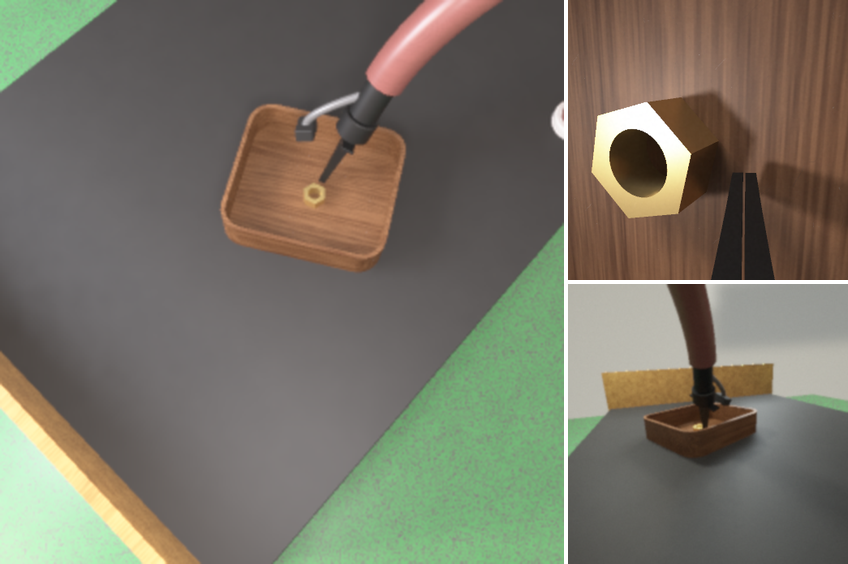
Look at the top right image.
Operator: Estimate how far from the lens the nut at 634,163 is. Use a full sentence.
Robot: Relative to the camera, the nut at 634,163 sits at a depth of 12.4 centimetres.
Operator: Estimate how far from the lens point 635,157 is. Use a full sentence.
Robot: Relative to the camera, point 635,157 sits at a depth of 12.5 centimetres.
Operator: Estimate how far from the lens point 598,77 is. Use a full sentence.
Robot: Relative to the camera, point 598,77 sits at a depth of 13.5 centimetres.
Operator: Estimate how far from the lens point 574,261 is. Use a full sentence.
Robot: Relative to the camera, point 574,261 sits at a depth of 17.0 centimetres.
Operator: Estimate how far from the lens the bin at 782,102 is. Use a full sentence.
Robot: Relative to the camera, the bin at 782,102 sits at a depth of 10.0 centimetres.
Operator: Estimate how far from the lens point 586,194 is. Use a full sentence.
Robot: Relative to the camera, point 586,194 sits at a depth of 15.4 centimetres.
